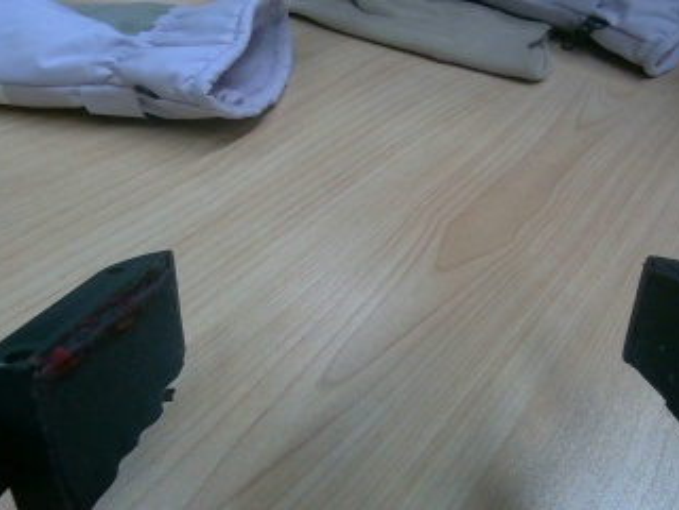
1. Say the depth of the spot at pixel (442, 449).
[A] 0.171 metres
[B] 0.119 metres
B
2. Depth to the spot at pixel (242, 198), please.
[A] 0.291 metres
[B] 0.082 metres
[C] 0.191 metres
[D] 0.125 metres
C
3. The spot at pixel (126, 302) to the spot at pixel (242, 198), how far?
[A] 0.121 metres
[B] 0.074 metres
A
